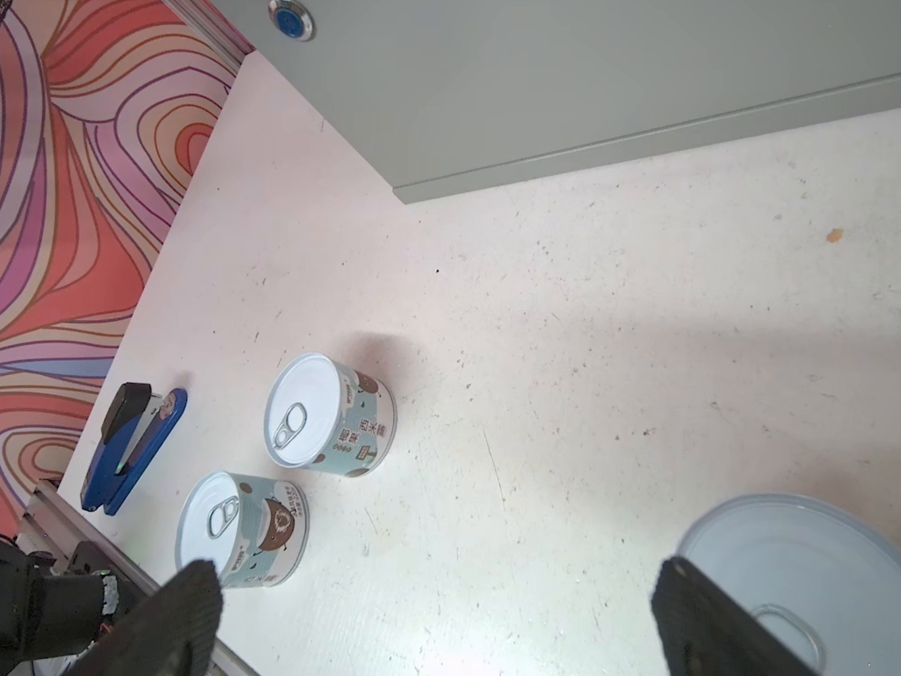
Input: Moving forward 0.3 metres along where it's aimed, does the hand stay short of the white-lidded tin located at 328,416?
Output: No
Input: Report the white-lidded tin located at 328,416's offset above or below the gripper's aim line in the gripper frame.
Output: Go 10.0 centimetres down.
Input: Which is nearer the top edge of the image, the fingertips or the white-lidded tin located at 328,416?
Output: The white-lidded tin located at 328,416 is closer to the top edge than the fingertips.
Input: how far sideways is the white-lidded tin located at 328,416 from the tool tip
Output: From here, 6.8 centimetres to the left.
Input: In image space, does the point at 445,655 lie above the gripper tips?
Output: No.
